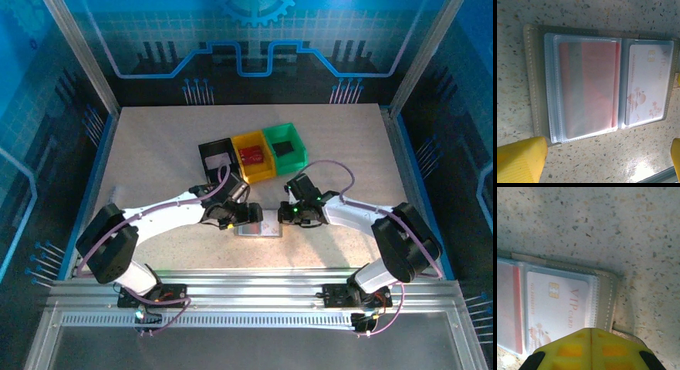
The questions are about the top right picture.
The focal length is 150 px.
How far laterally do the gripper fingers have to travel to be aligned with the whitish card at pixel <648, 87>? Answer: 0.04 m right.
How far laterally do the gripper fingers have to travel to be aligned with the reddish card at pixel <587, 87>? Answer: 0.02 m left.
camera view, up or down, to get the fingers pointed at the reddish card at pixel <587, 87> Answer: Up.
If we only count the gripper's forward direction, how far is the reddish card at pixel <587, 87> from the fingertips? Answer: 0.05 m.
